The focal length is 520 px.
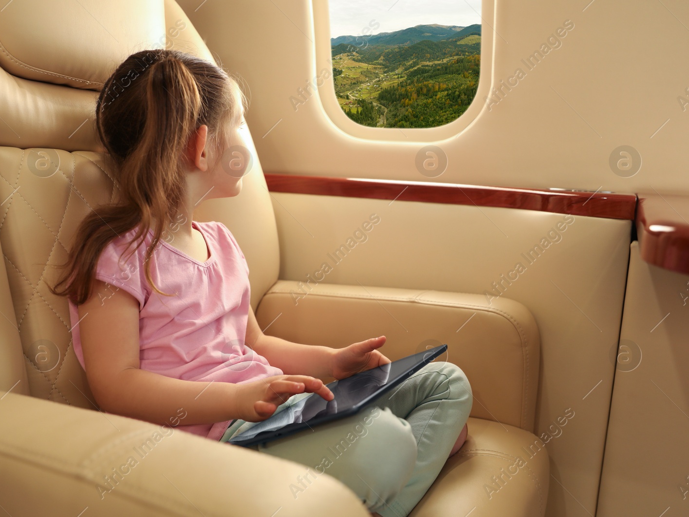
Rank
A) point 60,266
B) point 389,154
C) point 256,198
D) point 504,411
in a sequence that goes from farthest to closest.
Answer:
point 389,154, point 256,198, point 504,411, point 60,266

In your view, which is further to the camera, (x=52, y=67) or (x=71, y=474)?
(x=52, y=67)

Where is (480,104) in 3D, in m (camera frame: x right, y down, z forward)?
(0.37, -0.43, 1.43)

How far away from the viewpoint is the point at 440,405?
852 mm

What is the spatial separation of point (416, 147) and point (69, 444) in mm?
1173

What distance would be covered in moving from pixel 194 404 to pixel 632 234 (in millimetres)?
922

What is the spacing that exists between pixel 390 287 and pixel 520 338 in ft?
1.10

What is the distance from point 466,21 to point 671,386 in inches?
42.6

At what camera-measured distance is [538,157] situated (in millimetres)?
1372

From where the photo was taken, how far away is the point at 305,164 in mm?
1575

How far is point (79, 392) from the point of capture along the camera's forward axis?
2.65 feet

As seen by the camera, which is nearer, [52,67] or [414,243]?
[52,67]

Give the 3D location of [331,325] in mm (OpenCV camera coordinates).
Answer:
(-28, 148, 1135)

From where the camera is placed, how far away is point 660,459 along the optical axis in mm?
1052

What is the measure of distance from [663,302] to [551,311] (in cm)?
21

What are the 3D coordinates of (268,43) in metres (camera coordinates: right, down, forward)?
(-0.23, -0.65, 1.56)

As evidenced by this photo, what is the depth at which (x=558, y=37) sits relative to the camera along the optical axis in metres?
1.32

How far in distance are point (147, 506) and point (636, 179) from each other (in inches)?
51.6

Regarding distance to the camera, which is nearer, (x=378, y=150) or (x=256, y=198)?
(x=256, y=198)

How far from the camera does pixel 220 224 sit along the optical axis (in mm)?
1091

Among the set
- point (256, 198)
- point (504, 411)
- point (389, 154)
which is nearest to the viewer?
point (504, 411)

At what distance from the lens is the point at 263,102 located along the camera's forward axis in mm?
1599

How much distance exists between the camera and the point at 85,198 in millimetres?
855
